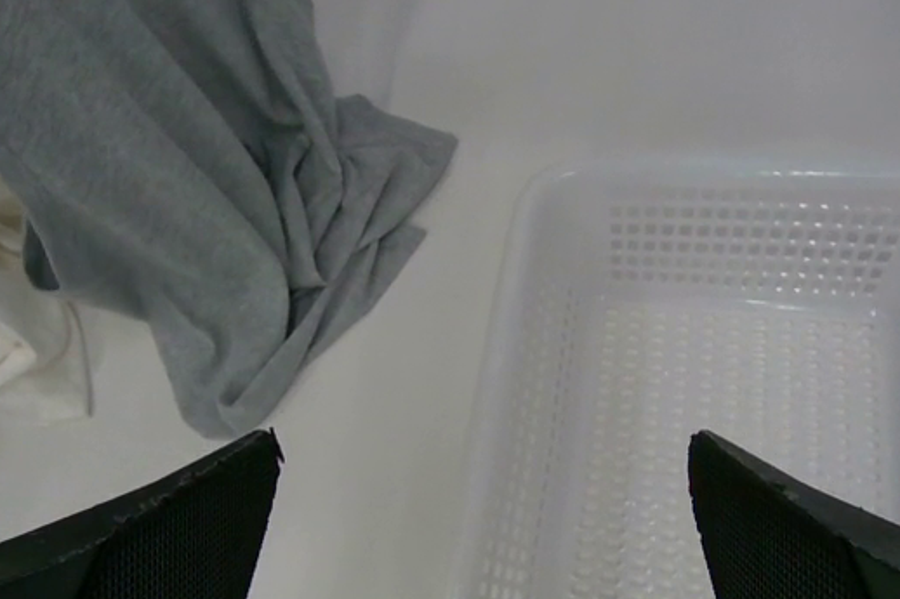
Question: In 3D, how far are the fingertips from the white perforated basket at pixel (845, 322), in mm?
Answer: It measures 363mm.

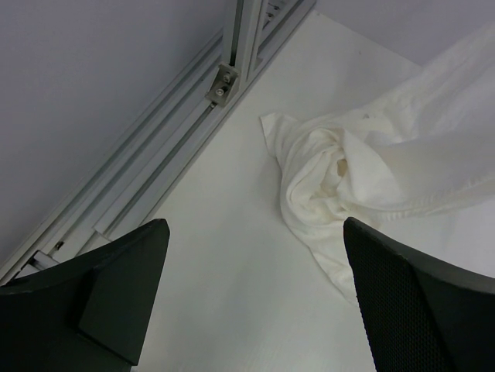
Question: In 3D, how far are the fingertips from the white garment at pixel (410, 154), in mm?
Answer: It measures 246mm.

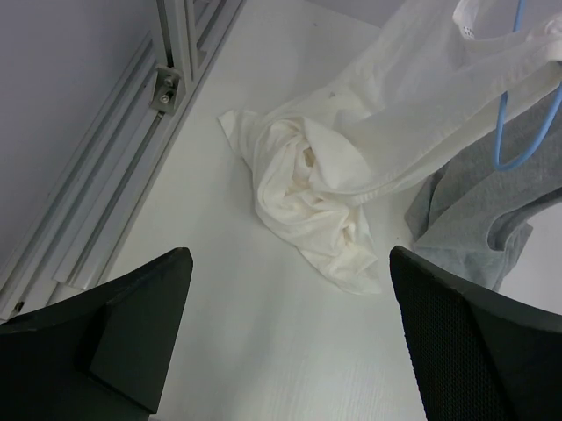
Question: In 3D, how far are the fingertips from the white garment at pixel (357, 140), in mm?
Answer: It measures 266mm.

